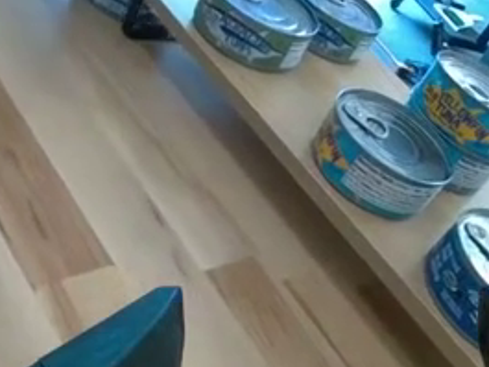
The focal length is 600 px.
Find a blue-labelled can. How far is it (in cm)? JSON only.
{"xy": [482, 115], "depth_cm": 38.7}
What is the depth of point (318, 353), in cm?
32.4
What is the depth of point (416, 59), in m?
3.25
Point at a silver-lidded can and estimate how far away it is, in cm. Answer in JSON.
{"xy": [257, 23], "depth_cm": 39.3}
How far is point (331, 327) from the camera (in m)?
0.34
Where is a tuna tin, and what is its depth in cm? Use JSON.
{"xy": [375, 148], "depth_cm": 34.7}
